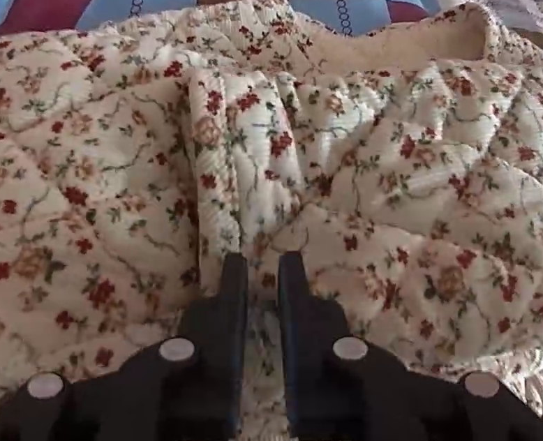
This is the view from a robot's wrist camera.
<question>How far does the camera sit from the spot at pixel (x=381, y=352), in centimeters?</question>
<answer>8.1</answer>
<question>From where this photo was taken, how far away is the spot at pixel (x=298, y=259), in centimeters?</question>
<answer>11.6</answer>
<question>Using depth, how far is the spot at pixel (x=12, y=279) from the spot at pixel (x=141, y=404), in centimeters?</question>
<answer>7.4</answer>
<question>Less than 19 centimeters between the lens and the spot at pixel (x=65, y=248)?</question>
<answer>yep</answer>
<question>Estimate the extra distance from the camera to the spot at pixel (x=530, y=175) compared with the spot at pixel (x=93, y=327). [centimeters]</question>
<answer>2.8</answer>
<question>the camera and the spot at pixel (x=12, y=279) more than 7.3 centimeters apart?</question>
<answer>yep</answer>
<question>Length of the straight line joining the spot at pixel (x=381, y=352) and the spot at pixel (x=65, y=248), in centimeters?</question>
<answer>9.8</answer>
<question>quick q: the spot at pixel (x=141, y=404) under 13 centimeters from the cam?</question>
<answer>yep</answer>
